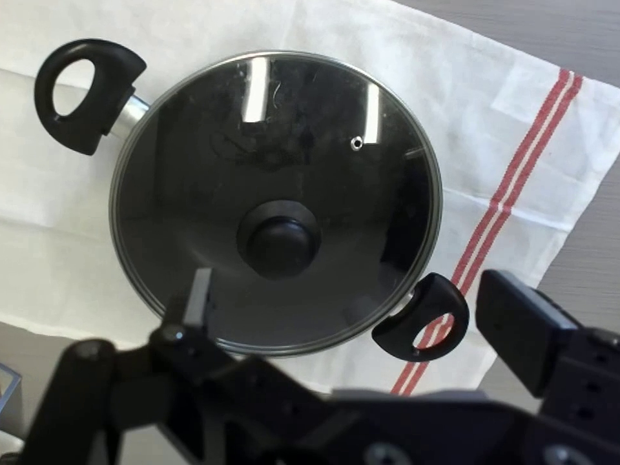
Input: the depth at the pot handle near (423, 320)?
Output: Approximately 40.2 centimeters
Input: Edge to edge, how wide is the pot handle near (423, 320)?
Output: Approximately 7.9 centimeters
